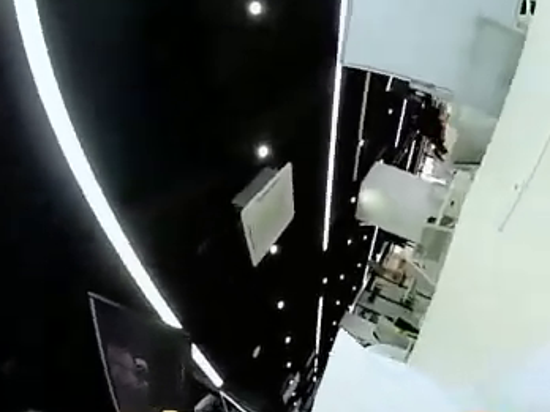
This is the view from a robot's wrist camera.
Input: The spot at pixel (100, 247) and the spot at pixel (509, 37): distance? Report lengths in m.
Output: approximately 2.780 meters
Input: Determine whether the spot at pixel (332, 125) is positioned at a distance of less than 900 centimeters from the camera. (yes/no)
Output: yes
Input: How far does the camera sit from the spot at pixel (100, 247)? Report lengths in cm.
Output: approximately 241.2 centimeters
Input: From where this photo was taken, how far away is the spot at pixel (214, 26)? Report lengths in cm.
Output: approximately 262.4 centimeters
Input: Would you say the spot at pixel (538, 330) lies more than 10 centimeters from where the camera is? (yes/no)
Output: yes
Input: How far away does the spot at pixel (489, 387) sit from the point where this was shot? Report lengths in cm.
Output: approximately 16.7 centimeters
